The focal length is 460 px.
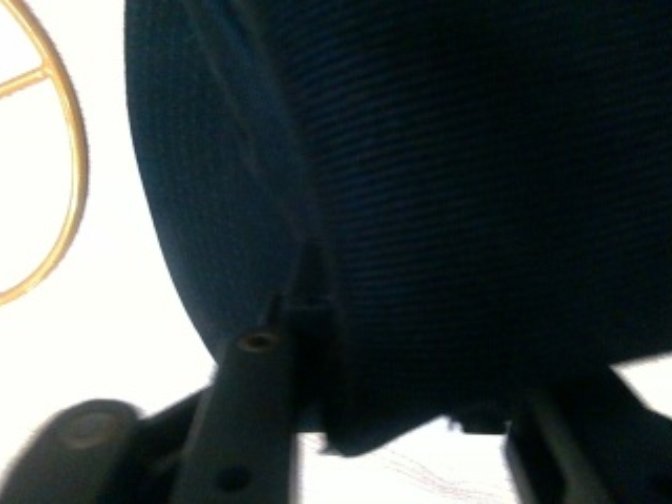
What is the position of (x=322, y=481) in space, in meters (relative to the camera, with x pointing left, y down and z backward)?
(0.007, 0.117, -0.231)

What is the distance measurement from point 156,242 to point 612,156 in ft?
0.58

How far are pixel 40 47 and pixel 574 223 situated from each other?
0.649ft

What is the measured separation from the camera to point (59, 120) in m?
0.18

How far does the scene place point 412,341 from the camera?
2.82 inches

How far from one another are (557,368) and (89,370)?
0.710 ft

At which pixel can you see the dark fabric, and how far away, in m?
(523,190), 0.066 m

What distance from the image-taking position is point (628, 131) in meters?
0.07

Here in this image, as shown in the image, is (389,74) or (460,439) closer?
(389,74)

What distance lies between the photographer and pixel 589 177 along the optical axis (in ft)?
0.21

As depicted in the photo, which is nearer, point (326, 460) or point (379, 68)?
point (379, 68)

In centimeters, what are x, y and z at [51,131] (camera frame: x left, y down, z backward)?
(11.5, -4.9, -18.4)

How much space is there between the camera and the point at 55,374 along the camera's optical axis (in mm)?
220

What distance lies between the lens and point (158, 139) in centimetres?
17.5

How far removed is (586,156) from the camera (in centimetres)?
6.5

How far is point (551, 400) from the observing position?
0.218 ft

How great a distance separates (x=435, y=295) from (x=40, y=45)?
0.19m
